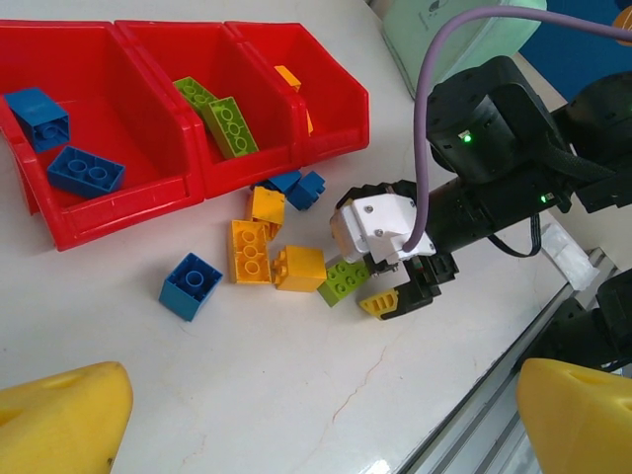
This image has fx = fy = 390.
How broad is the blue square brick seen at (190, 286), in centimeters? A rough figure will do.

Roughly 3 cm.

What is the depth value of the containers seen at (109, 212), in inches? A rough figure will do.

Roughly 11 in.

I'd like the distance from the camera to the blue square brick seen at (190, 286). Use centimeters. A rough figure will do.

Roughly 29 cm.

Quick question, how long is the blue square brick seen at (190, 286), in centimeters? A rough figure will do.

Roughly 5 cm.

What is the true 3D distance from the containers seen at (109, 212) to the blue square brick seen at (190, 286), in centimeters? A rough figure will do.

Roughly 8 cm.

